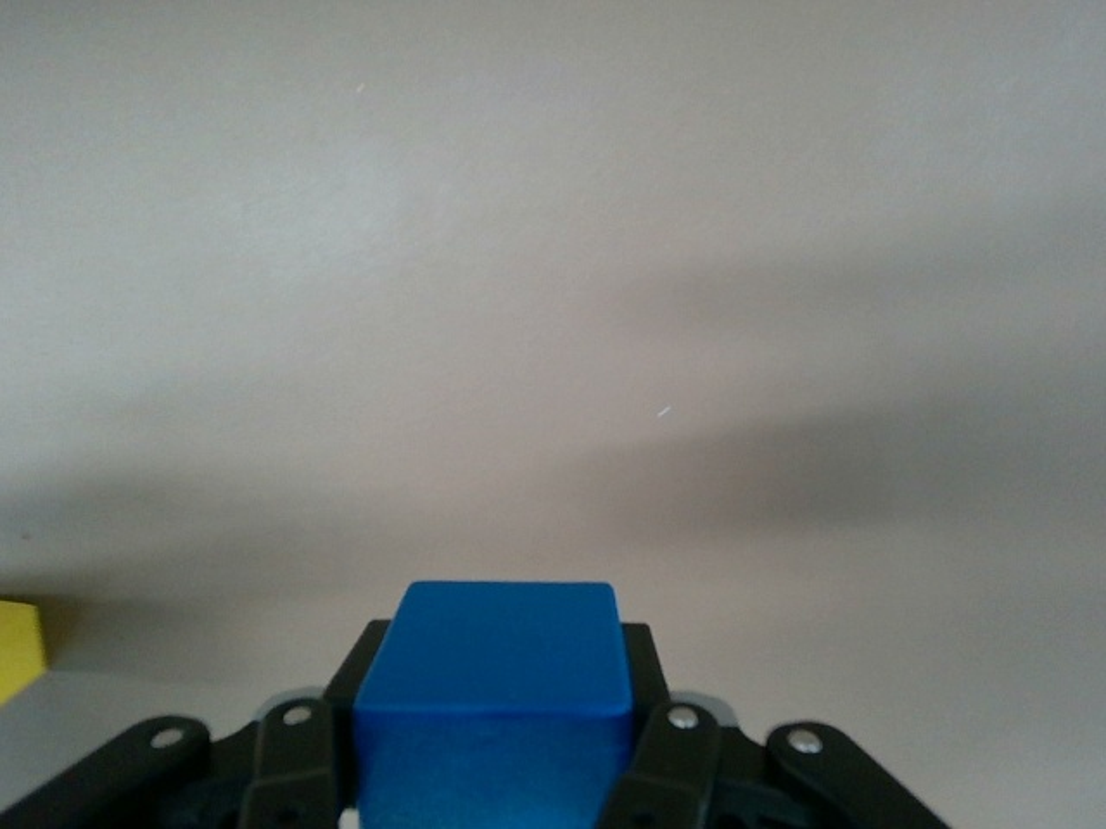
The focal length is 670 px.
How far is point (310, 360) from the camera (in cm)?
35.2
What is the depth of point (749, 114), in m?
0.300
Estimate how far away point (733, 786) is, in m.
0.103
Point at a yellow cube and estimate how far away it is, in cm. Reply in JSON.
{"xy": [21, 631], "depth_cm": 40.2}
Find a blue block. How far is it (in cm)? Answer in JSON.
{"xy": [493, 721], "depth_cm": 11.4}
